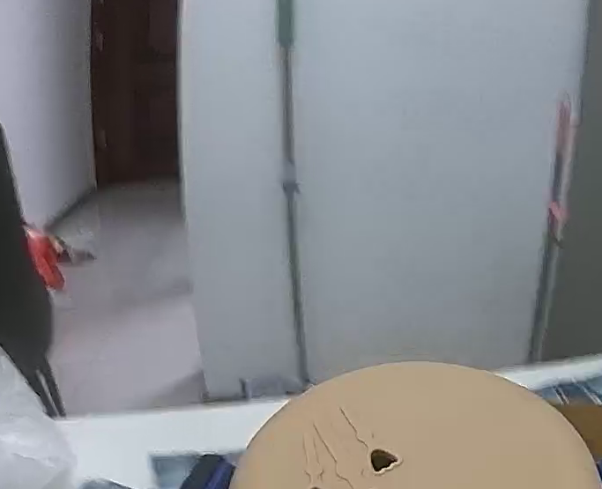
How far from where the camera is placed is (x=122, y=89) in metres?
3.667

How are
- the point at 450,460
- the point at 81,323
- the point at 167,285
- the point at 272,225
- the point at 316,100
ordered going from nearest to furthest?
the point at 450,460, the point at 316,100, the point at 272,225, the point at 81,323, the point at 167,285

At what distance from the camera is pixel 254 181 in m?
1.265

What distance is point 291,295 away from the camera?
135.9cm

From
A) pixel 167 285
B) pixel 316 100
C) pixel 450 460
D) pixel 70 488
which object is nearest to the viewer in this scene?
pixel 450 460

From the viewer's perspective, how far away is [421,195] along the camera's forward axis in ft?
4.197

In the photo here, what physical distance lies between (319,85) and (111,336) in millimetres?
1301

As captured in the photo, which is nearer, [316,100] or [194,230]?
[316,100]

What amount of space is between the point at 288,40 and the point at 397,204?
1.542 feet

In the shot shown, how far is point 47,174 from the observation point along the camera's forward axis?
309.3 cm

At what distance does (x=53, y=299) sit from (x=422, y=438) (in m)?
2.467

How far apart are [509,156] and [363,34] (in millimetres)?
460

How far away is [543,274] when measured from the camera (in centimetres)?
101.6

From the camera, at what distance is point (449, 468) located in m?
0.092

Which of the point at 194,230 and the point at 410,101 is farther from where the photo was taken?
the point at 194,230

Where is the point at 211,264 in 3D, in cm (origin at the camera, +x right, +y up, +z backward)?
(-22.4, -4.6, -133.5)

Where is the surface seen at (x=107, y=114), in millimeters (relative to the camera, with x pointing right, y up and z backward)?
(-1438, 969, -3736)

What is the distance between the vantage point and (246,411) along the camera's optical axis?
1.087ft

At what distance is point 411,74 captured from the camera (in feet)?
3.891

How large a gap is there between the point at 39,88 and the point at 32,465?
3218 mm

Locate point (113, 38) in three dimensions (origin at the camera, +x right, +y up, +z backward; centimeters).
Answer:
(-139.4, 148.5, -354.7)

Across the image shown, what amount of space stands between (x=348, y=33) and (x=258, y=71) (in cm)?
21.6

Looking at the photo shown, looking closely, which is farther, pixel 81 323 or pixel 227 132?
pixel 81 323
